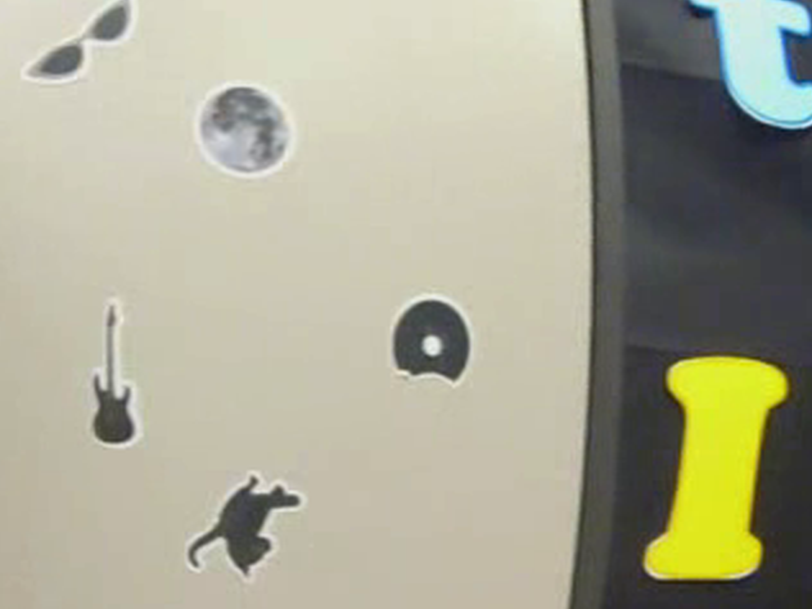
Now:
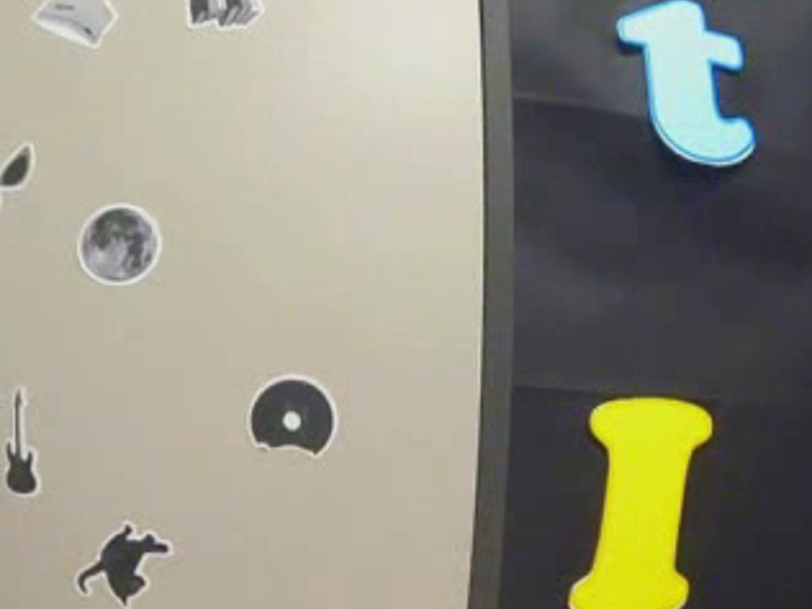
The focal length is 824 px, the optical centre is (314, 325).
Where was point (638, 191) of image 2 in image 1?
[714, 154]
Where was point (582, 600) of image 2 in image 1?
[657, 561]
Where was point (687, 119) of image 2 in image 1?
[759, 83]
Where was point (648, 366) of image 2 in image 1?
[726, 326]
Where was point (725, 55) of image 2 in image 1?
[794, 21]
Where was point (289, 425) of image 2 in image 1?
[428, 350]
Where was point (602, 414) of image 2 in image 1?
[680, 373]
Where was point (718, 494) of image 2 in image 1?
[792, 456]
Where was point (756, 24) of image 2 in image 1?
out of view
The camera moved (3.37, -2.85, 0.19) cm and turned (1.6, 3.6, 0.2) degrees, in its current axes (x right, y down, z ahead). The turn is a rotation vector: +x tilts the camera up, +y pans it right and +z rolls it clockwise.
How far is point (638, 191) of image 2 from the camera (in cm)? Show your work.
Same point in image 1: (714, 154)
Lens distortion: too large to triangulate
Depth ≈ 93.5 cm
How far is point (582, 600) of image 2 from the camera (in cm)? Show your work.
Same point in image 1: (657, 561)
Lens distortion: too large to triangulate
Depth ≈ 89.2 cm
